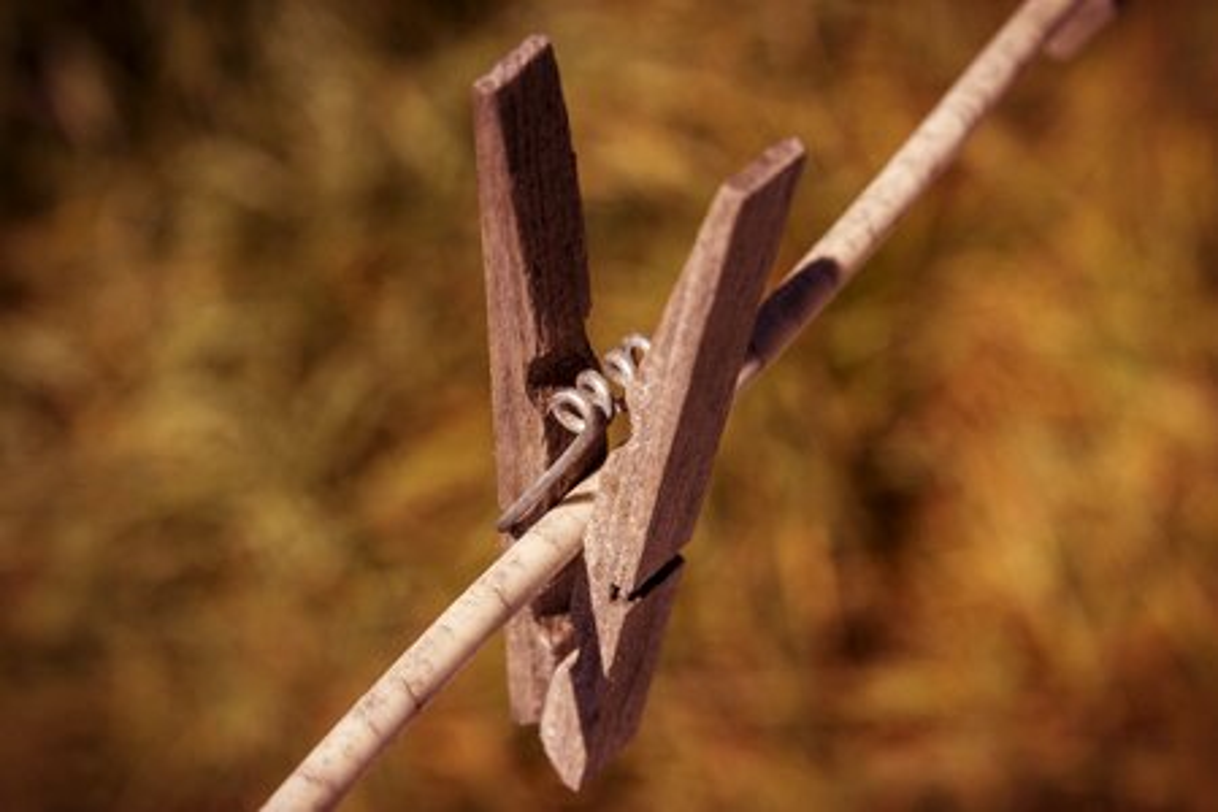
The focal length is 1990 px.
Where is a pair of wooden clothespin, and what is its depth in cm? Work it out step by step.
Pixel: (669, 401)
Edge pixels: (539, 39), (604, 764)
Span in pixels = √((604 - 539)² + (764 - 39)²) = 728 px
True span ≈ 7.0 cm
Depth = focal length · true span / span in pixels = 1990 · 7.0 / 728 = 19.1 cm
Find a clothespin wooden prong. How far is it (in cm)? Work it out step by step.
Pixel: (529, 312)
Edge pixels: (529, 41), (539, 713)
Span in pixels = √((539 - 529)² + (713 - 41)²) = 672 px
True span ≈ 6.3 cm
Depth = focal length · true span / span in pixels = 1990 · 6.3 / 672 = 18.7 cm
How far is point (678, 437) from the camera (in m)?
0.186
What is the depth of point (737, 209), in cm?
16.4
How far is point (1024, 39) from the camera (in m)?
0.243
